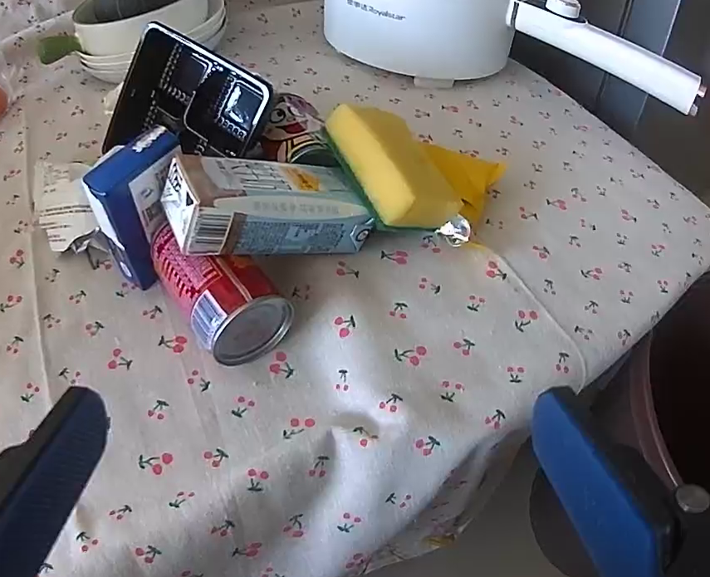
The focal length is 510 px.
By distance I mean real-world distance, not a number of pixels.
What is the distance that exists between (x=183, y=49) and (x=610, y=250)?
1.106 feet

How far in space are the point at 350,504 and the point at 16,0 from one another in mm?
636

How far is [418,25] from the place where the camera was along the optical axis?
17.04 inches

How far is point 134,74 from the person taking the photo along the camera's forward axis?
31.7 cm

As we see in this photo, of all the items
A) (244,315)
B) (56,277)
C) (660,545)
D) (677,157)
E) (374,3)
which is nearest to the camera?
(660,545)

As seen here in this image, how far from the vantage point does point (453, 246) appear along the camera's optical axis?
0.338 metres

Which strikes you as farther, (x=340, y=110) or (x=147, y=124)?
(x=147, y=124)

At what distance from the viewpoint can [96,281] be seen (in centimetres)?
30.9

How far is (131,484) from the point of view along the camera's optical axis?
23.1 centimetres

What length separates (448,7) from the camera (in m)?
0.417

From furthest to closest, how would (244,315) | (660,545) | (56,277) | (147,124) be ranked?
(147,124) > (56,277) > (244,315) > (660,545)

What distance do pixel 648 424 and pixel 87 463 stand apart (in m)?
0.329

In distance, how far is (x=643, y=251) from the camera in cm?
35.1

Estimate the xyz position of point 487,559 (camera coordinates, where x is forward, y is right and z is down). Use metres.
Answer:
(0.495, 0.149, 0.300)

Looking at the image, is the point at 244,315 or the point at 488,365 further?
the point at 488,365

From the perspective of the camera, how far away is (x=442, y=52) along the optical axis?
454 millimetres

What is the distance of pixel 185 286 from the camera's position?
0.867ft

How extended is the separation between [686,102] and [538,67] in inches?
13.44

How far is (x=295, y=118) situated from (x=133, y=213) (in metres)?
0.134

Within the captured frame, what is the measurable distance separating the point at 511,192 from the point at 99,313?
0.312 metres

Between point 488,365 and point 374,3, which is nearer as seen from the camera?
point 488,365

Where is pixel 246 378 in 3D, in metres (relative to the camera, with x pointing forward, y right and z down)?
(0.279, -0.060, 0.051)

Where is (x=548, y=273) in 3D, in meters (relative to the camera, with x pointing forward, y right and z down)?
(0.327, 0.130, -0.008)
